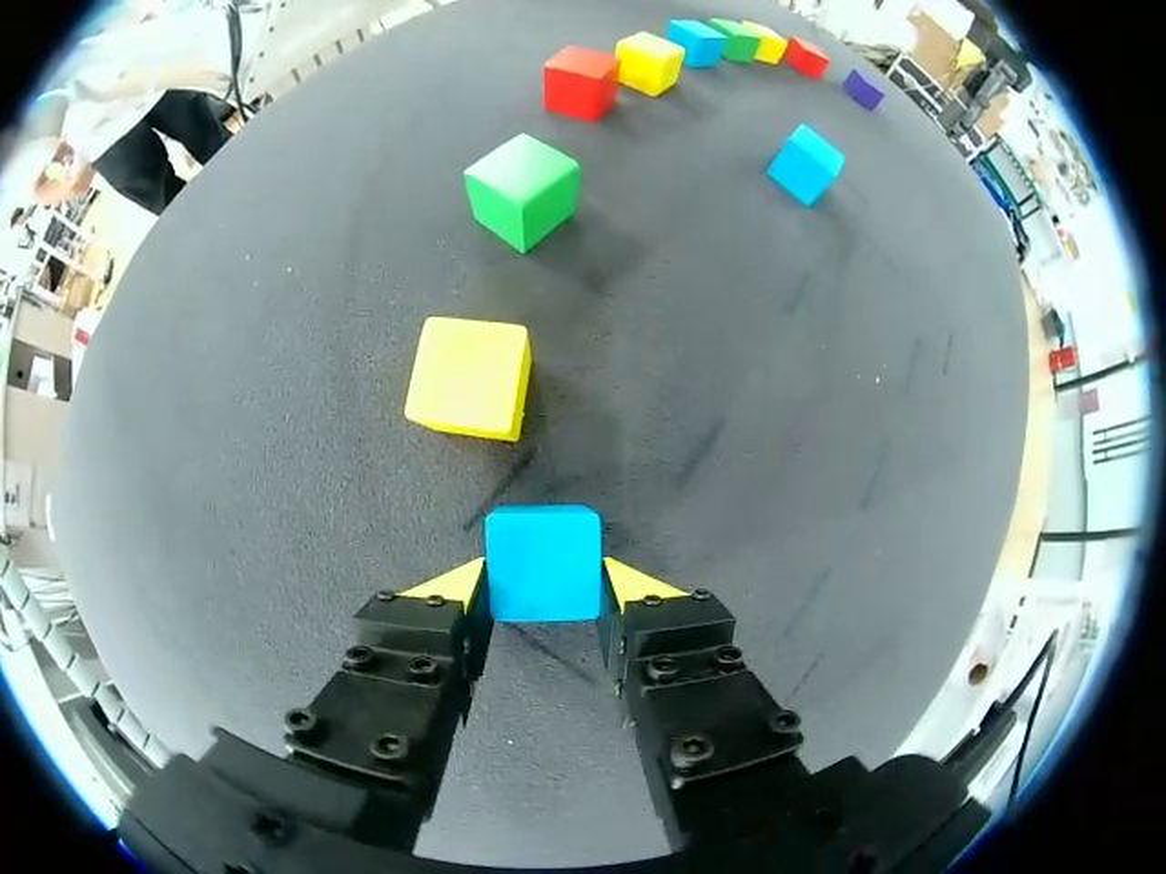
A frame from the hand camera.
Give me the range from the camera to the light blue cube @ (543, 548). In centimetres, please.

Around 9 cm.

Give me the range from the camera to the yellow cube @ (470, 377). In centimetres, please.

Around 10 cm.

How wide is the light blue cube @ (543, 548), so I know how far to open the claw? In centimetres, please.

Around 3 cm, I'd say.

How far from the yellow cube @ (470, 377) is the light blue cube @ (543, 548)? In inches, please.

It's about 2 in.

